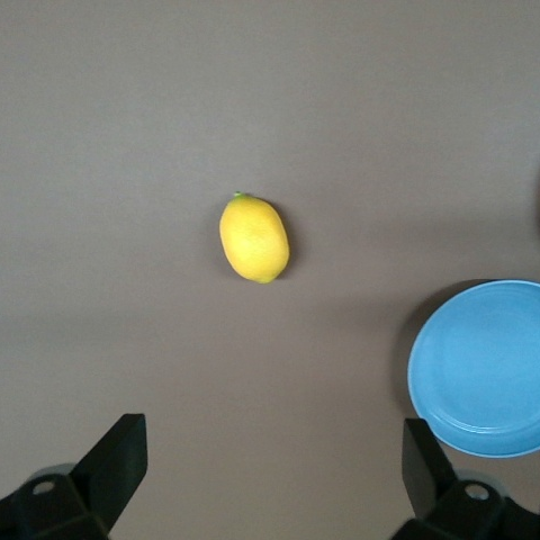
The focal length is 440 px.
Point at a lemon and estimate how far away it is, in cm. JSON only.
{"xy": [252, 233], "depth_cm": 40.4}
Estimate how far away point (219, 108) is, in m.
0.437
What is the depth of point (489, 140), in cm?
43.2
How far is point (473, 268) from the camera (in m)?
0.457
